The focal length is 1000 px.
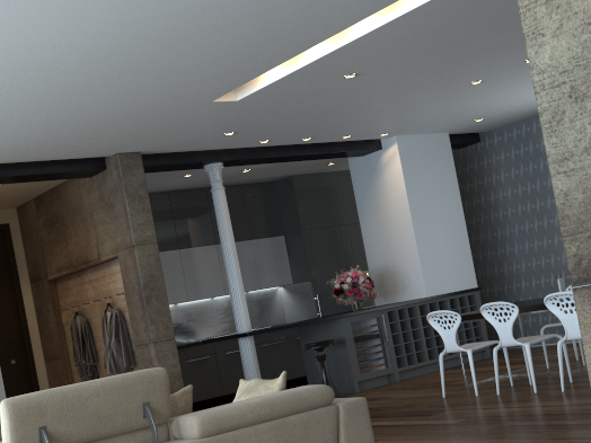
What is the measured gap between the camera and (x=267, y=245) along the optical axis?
47.4 ft

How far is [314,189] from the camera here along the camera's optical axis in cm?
1461

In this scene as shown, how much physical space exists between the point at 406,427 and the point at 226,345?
5691 mm

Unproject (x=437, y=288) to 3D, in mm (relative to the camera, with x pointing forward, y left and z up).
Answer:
(12574, -1783, -840)

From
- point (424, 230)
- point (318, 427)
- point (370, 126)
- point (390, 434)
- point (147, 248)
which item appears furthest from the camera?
point (424, 230)

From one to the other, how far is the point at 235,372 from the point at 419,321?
2.62 metres

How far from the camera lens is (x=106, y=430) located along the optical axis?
4.41 metres

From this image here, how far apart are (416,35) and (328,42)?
68 centimetres

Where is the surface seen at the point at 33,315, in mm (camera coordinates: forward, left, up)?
(12482, 3288, -1174)

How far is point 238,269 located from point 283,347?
8.96ft

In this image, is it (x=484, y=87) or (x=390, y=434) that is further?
(x=484, y=87)

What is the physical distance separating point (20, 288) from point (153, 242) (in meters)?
2.94

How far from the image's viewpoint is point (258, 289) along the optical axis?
14.2 metres

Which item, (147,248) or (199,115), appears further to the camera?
(147,248)

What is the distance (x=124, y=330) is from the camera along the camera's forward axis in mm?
10694

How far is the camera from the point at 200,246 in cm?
1380

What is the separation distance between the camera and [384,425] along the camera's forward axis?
825 centimetres

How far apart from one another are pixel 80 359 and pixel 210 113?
395cm

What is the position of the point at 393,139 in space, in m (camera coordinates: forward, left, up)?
(12.66, -1.22, 1.03)

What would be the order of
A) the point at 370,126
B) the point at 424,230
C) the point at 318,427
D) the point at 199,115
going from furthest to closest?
1. the point at 424,230
2. the point at 370,126
3. the point at 199,115
4. the point at 318,427

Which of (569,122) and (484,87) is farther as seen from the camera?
(484,87)

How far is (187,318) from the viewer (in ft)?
45.6

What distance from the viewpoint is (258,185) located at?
14.6 metres
